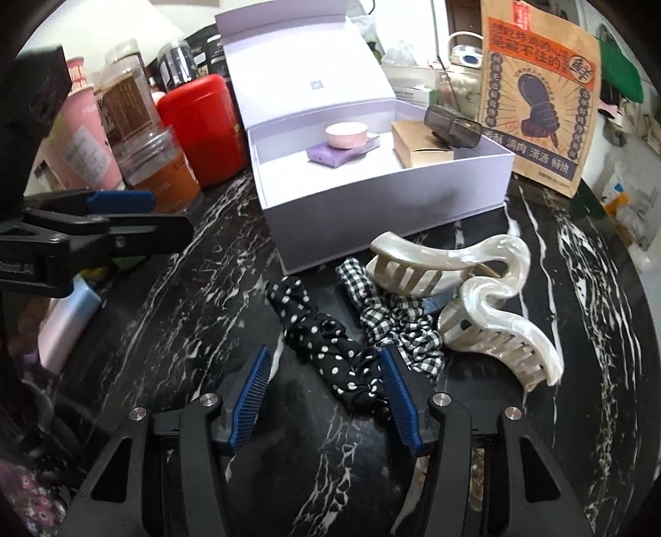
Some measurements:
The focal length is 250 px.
Say the depth of the surface at (391,165).
A) 26.2cm
B) 102.9cm
C) 203.8cm
D) 51.9cm
A)
Find which of the surface at (412,188) and the surface at (496,400) lies farther from the camera.
A) the surface at (496,400)
B) the surface at (412,188)
B)
Depth to the surface at (337,481), please.
A) 9.8cm
B) 4.9cm
A)
How much more distant from the viewpoint is the surface at (394,70) than the surface at (351,465)?
A) 12.8cm
B) 20.8cm
C) 33.7cm
D) 54.7cm
B)
I need to know if the surface at (245,290) is closer than 40cm to the camera.
A) Yes
B) No
A)
distance the surface at (245,290) and the surface at (394,70)
A) 89.1cm
B) 42.5cm
B)
